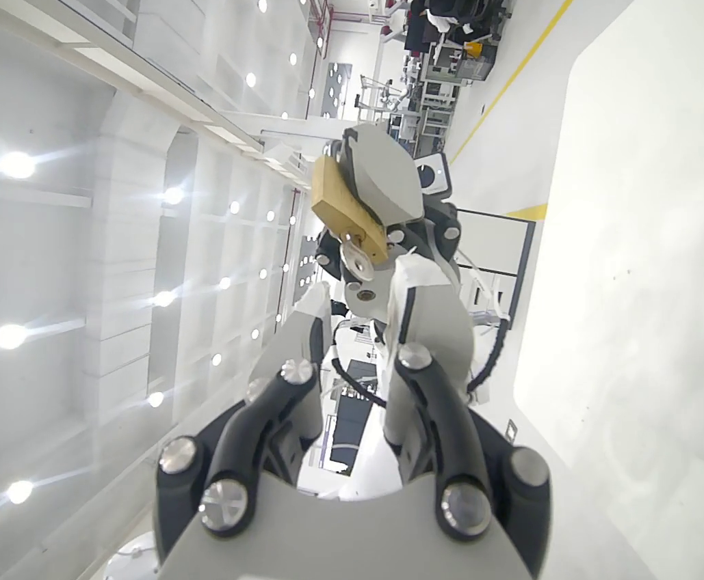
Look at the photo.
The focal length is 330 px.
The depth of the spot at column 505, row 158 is 289.4 cm.
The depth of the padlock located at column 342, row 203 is 13.7 cm.
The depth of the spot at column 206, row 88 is 358.7 cm.
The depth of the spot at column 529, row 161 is 237.1 cm.
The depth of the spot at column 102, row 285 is 293.7 cm.
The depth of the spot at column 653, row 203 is 32.7 cm.
